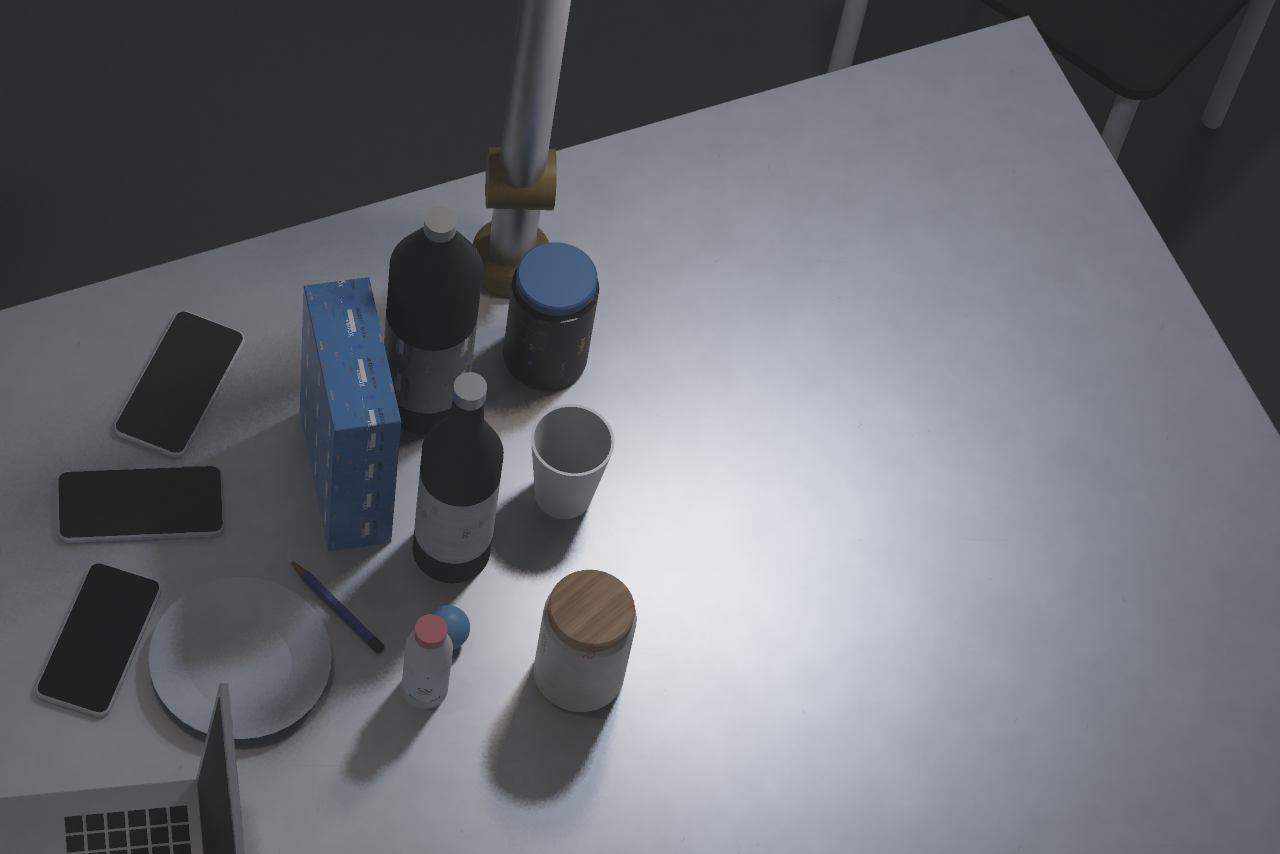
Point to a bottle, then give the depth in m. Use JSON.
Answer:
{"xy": [458, 488], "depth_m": 2.954}

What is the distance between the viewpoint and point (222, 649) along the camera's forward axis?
304.2 cm

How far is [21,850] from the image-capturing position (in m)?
2.91

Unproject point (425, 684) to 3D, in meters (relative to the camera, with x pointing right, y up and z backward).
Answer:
(-0.200, -0.240, -2.993)

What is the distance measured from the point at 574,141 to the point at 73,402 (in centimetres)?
121.2

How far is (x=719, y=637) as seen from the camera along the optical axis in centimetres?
311.0

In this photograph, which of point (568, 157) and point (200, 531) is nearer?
point (200, 531)

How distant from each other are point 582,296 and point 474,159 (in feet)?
3.65

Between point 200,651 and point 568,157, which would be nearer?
point 200,651

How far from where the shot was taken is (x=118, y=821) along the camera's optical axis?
293.1 cm

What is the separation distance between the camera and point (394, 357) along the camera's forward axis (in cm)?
310.0

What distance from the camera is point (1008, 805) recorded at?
3.05m

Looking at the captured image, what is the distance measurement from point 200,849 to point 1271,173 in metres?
2.01

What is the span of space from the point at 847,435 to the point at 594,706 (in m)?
0.41

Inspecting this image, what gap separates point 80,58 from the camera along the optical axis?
4.21 metres

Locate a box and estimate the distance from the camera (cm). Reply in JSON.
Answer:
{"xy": [349, 413], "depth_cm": 293.0}

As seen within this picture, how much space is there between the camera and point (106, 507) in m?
3.10

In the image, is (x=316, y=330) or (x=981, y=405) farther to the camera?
(x=981, y=405)

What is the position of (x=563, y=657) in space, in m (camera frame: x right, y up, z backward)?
(-0.071, -0.213, -2.964)
